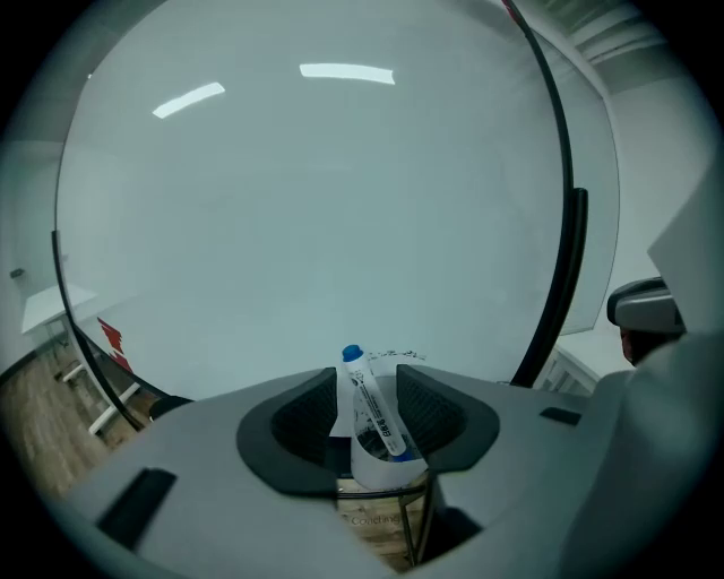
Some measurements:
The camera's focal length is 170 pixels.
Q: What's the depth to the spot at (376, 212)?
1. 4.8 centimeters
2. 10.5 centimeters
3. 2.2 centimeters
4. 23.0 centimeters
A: 2. 10.5 centimeters
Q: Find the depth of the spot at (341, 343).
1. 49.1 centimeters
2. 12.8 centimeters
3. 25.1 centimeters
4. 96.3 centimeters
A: 2. 12.8 centimeters
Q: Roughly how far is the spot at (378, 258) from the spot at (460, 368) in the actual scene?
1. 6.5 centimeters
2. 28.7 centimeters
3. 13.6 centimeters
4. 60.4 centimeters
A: 3. 13.6 centimeters
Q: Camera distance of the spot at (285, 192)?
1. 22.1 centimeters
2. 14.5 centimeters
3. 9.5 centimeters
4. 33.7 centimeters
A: 3. 9.5 centimeters
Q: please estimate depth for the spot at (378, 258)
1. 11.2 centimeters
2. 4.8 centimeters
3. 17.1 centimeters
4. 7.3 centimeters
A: 1. 11.2 centimeters
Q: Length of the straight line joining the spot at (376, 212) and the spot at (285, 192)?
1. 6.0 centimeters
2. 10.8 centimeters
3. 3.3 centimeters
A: 1. 6.0 centimeters
